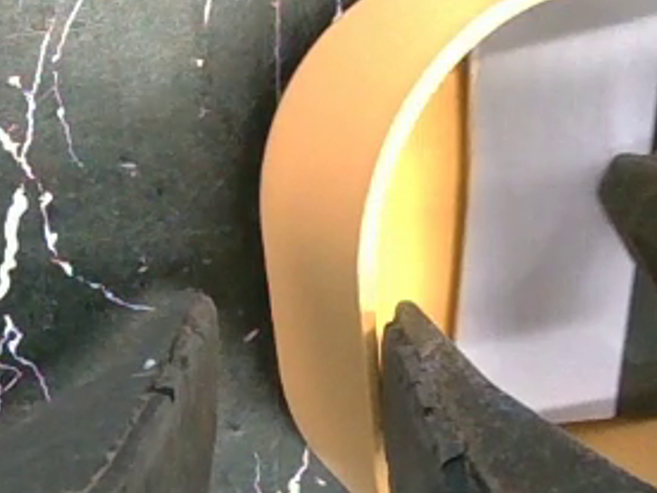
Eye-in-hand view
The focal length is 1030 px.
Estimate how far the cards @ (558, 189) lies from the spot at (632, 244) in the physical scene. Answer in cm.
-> 1.7 cm
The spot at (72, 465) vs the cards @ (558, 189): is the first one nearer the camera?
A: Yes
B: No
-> A
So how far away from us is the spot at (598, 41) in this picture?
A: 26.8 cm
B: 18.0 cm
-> B
